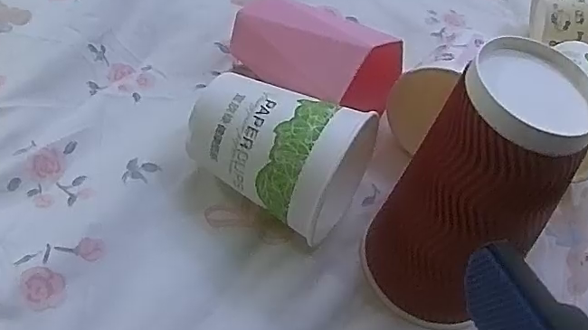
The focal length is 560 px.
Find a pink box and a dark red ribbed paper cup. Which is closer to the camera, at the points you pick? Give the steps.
Pink box: pixel (288, 44), depth ≈ 31.9 cm
Dark red ribbed paper cup: pixel (494, 166), depth ≈ 19.1 cm
Comparison: 19.1 < 31.9
Answer: dark red ribbed paper cup
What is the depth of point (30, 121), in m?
0.309
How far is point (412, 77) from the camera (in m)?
0.298
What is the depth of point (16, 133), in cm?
30.1
